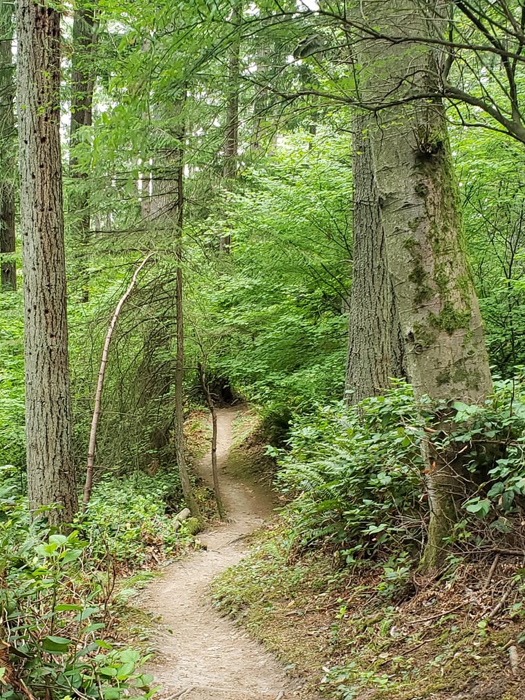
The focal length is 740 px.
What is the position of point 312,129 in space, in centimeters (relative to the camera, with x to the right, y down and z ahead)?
(32, -146, 512)

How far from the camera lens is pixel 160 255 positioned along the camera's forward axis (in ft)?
40.6

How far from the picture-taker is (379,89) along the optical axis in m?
5.01

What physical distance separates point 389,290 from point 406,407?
2686mm

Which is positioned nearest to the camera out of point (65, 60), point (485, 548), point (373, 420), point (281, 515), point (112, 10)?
point (112, 10)

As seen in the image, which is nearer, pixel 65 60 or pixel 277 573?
pixel 277 573

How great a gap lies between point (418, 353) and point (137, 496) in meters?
7.17

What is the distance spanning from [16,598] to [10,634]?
0.61ft

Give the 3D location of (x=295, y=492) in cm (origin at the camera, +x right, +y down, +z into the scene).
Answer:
(43, 195, 999)

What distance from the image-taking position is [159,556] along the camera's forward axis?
10.2 metres

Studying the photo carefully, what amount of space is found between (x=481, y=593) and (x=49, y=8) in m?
7.41

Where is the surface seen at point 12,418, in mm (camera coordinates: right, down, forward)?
(-4262, 1168, 12293)

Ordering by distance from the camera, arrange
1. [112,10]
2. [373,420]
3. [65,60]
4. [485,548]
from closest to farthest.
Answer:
[112,10]
[485,548]
[373,420]
[65,60]

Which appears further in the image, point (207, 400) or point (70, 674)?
point (207, 400)

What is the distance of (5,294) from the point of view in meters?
15.5

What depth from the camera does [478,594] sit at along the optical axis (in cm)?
501

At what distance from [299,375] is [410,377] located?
672cm

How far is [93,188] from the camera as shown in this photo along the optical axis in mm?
12028

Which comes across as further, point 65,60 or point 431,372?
point 65,60

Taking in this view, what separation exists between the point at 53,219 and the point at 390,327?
408cm

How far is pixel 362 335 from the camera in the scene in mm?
9045

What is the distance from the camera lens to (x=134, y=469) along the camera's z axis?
1361 centimetres

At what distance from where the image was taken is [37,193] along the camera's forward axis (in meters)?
8.39
